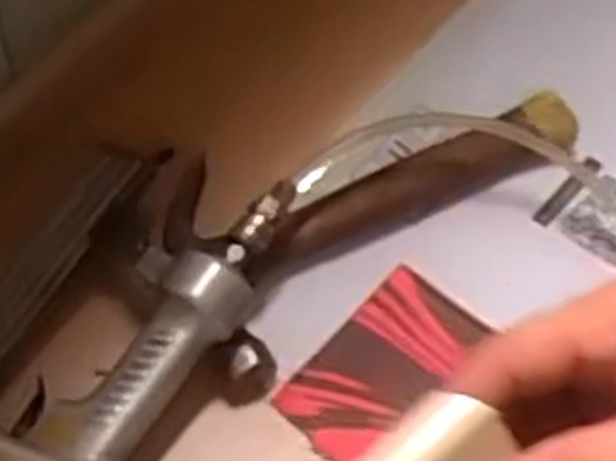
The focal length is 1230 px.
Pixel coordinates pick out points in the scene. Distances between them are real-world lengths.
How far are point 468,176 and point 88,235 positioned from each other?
253 mm

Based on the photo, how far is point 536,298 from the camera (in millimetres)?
794

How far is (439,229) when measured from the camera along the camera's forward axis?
0.815 metres

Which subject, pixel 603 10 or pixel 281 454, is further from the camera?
pixel 603 10

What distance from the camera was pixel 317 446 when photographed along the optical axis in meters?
0.735

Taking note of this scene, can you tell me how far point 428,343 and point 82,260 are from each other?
22.1cm

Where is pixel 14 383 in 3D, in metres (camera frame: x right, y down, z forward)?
(-0.180, 0.094, 0.742)

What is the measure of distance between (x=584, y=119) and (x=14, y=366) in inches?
16.32

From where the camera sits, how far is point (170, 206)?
0.808 metres

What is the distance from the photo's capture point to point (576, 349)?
1.298 feet

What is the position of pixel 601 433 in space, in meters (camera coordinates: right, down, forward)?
(0.089, 0.062, 0.382)

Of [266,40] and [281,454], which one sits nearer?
[281,454]

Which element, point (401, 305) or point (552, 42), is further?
point (552, 42)

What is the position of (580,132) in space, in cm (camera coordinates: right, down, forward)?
(18.2, -6.6, 84.6)

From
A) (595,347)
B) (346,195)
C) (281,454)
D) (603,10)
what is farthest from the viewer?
(603,10)

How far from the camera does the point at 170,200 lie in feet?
2.634

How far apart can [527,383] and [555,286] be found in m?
0.413

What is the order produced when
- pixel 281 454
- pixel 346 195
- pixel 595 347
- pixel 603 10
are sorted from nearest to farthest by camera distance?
pixel 595 347 < pixel 281 454 < pixel 346 195 < pixel 603 10

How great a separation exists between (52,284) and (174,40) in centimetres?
18.9

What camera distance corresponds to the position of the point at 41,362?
2.471 ft

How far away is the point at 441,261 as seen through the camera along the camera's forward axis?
0.800 metres

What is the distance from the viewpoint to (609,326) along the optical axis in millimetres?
393

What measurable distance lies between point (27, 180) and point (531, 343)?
1.533ft
